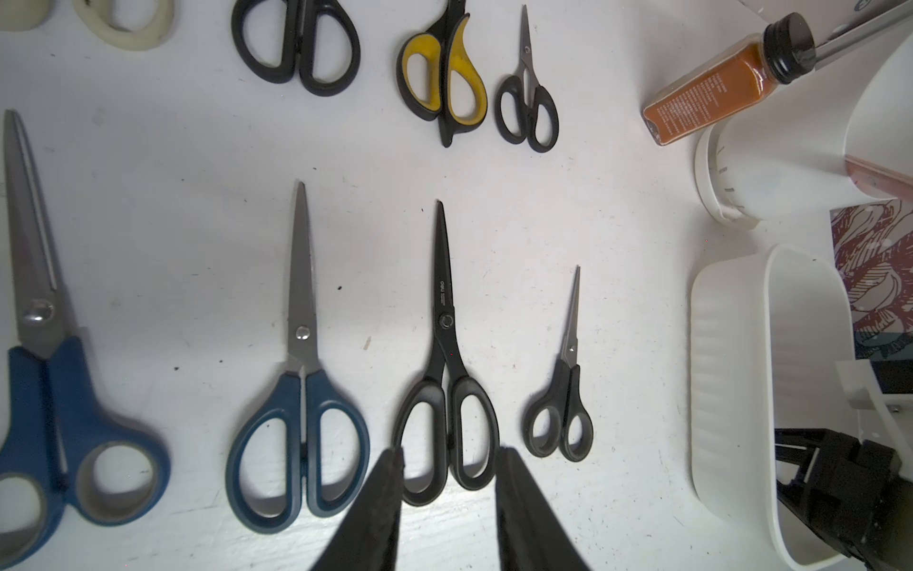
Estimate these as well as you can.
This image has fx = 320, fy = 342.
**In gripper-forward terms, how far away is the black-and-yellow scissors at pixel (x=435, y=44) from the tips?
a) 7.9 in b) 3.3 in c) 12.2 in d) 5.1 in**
a

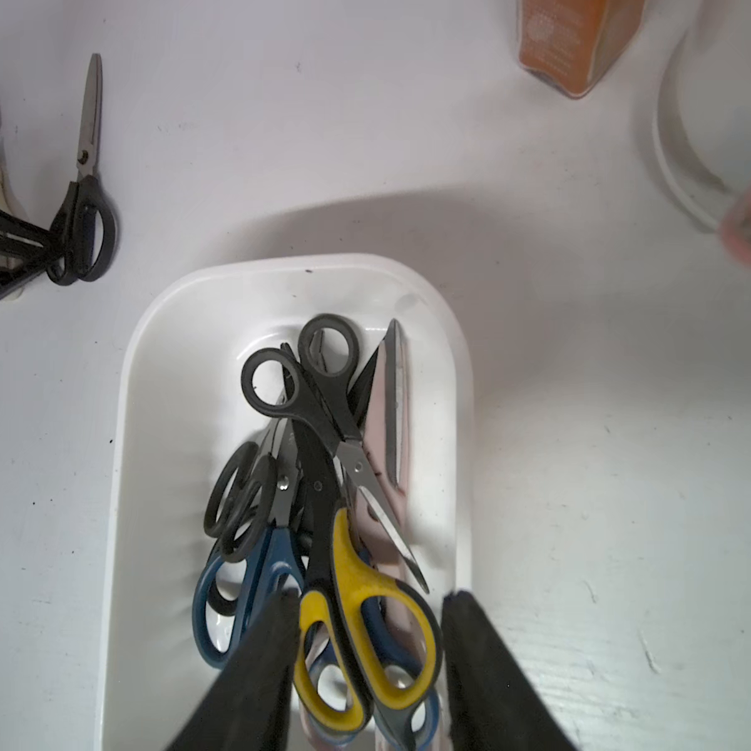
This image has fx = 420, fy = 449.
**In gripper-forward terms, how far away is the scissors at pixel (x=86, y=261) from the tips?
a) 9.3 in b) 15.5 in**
a

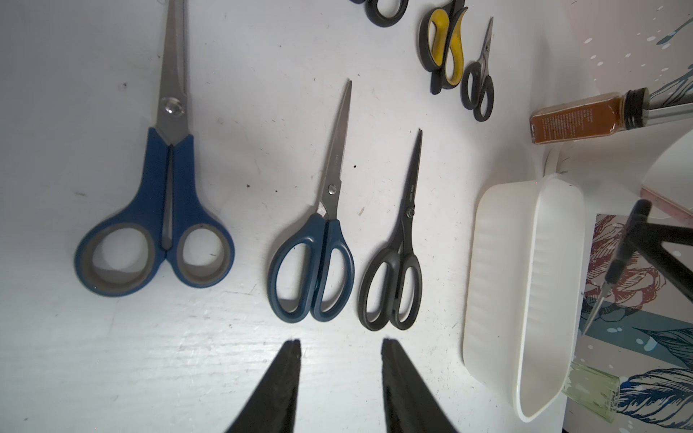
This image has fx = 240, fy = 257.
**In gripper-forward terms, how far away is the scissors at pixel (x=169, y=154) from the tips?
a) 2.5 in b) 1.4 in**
a

